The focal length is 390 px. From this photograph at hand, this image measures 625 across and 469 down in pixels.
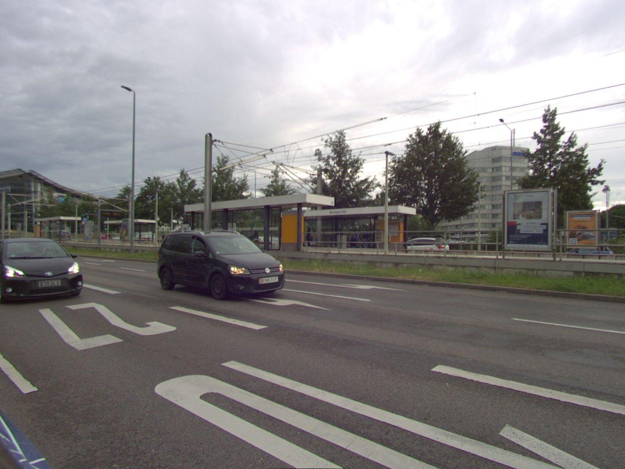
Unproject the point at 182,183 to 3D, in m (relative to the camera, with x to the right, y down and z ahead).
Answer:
(-23.00, -8.72, 69.12)

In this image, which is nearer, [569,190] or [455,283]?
[455,283]

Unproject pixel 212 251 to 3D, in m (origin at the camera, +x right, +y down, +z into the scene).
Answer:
(-2.94, 0.50, 11.48)

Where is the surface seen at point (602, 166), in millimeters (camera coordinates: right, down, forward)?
(22332, -5077, 29910)

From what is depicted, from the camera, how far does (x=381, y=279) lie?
1251cm

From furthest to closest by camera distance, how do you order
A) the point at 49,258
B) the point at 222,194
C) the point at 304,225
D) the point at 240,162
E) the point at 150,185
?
the point at 150,185
the point at 222,194
the point at 240,162
the point at 304,225
the point at 49,258

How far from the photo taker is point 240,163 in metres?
23.6

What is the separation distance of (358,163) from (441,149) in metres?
11.7

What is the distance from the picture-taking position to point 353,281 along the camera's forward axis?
12.7m

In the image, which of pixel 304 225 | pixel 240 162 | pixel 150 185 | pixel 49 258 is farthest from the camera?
pixel 150 185

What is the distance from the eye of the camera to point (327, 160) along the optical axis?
154 feet

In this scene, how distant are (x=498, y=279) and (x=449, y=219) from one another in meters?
31.7

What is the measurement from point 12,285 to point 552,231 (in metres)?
14.5

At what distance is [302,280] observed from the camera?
13.0 meters

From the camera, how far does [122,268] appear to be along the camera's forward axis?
65.0 feet

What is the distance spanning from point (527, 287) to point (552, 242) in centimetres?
268

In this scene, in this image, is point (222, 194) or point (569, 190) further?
point (222, 194)

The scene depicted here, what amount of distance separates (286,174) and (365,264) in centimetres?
1726

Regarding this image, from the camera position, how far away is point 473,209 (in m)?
38.1

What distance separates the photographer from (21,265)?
9544 millimetres

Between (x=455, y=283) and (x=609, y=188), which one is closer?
(x=455, y=283)

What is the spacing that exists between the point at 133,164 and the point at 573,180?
109ft

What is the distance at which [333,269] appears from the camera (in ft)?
48.6
